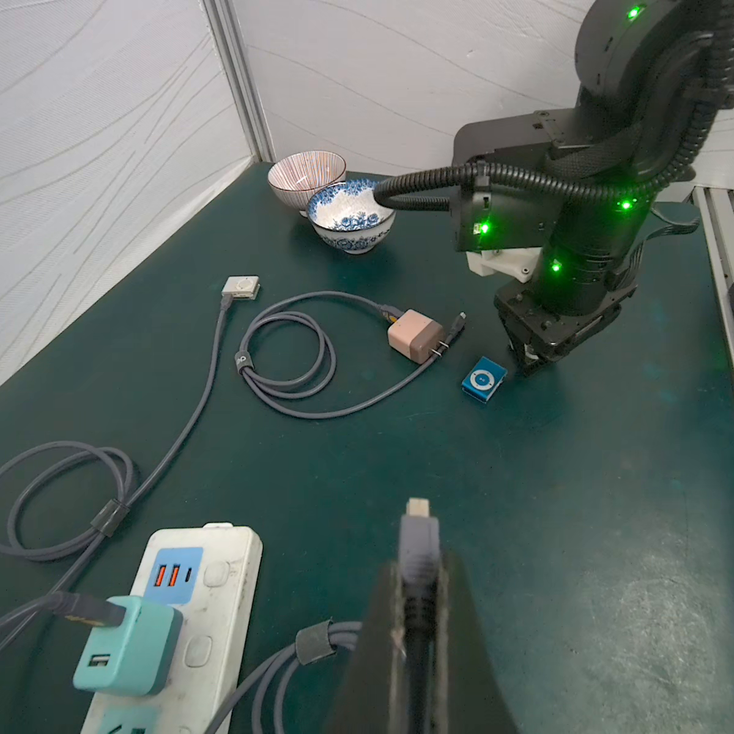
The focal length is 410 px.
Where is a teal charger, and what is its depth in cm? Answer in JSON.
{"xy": [122, 666], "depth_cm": 21.7}
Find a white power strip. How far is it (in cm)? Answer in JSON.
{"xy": [200, 564], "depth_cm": 28.8}
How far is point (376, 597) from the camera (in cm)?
8.1
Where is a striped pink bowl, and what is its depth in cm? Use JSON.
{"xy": [306, 172], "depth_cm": 62.7}
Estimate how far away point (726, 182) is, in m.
0.578
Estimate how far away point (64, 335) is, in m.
0.495
